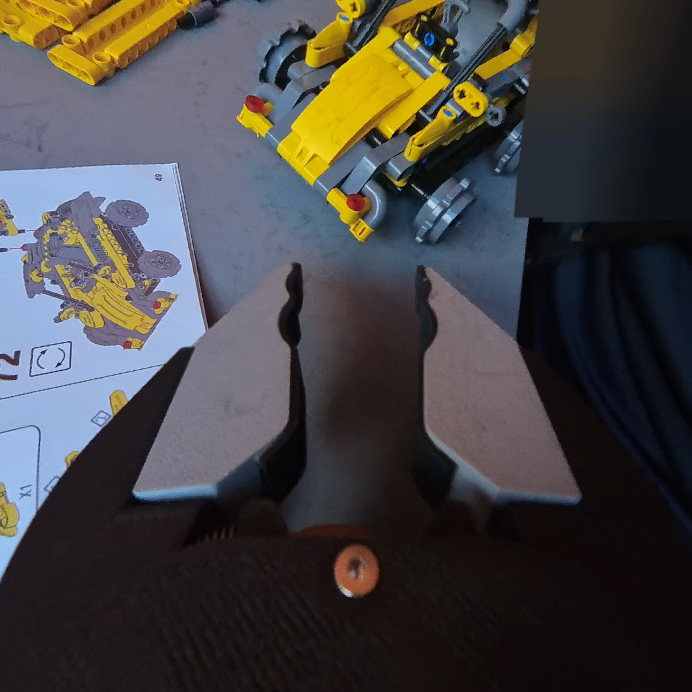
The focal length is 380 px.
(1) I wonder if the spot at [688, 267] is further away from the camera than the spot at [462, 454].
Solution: yes
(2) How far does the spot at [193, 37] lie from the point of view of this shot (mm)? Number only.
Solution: 202
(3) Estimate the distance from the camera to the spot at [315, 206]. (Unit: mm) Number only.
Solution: 188
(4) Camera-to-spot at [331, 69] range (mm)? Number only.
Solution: 167
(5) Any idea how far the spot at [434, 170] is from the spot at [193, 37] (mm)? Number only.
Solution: 159
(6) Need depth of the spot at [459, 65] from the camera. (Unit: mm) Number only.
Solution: 173
